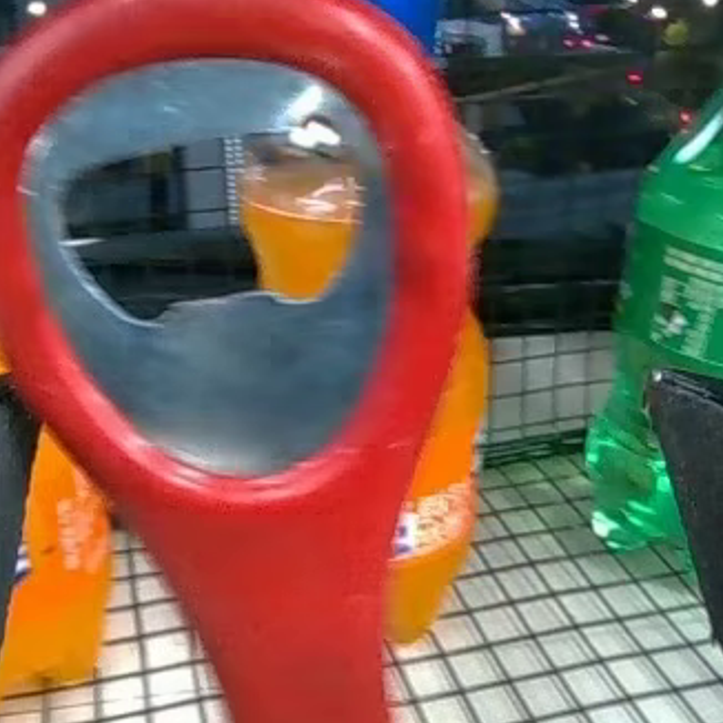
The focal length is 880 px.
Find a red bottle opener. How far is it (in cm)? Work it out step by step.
Pixel: (253, 424)
Opposite edges: (21, 392), (440, 392)
Size in pixels = 440 - 21 = 419 px
Real size: about 4.0 cm
Depth = focal length * real size / size in pixels = 880 * 4.0 / 419 = 8.4 cm
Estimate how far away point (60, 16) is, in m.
0.07
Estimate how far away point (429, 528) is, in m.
0.22
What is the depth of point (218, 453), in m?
0.09
